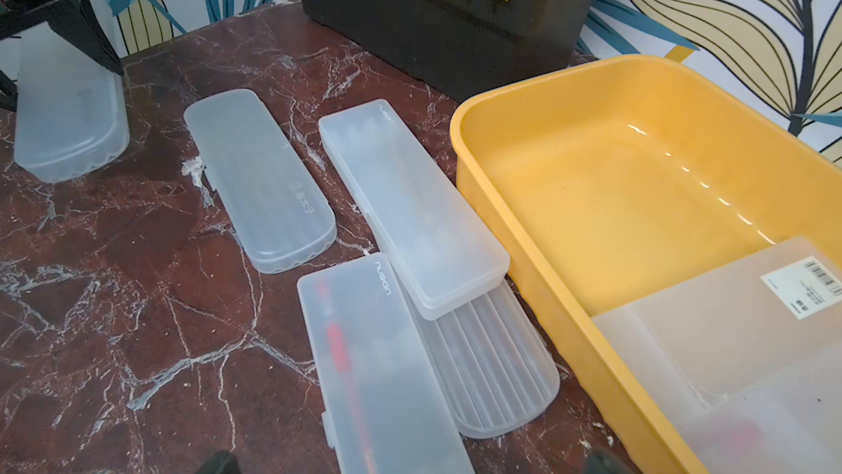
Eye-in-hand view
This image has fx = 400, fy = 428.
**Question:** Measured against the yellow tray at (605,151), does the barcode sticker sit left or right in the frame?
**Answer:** Right.

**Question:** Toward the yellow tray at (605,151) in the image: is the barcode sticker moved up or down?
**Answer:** Up.

